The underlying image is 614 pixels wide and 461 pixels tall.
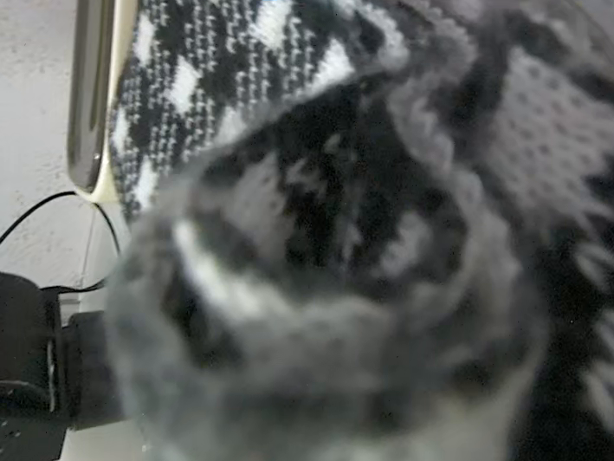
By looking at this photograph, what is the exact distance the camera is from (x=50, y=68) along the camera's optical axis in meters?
0.588

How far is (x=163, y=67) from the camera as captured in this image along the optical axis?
8.61 inches

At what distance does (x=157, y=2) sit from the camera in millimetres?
226

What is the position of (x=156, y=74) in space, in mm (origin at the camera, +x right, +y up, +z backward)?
(-57, 57, -224)

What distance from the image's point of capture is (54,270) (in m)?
0.733

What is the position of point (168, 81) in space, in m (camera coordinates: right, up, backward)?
(-0.050, 0.052, -0.215)

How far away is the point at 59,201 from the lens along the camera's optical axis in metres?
0.682

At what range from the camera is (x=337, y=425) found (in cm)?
5.9

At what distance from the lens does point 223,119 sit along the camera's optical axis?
0.180m

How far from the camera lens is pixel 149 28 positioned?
0.759 feet

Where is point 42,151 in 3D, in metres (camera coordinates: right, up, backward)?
(-0.272, 0.082, -0.638)

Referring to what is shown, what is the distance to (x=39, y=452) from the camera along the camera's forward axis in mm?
333
